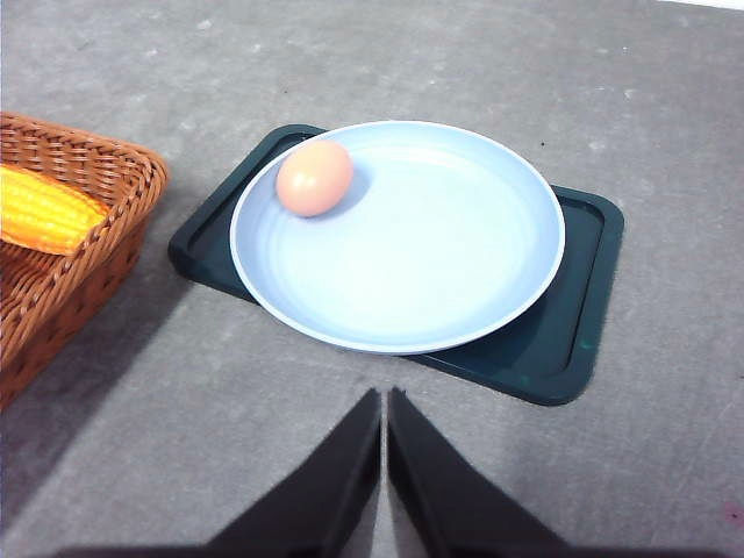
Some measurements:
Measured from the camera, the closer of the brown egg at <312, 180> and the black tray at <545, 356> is the black tray.
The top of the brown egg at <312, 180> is 47 mm above the tabletop.
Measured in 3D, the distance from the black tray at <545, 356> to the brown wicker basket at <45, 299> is 250 mm.
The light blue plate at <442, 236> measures 194 mm across.
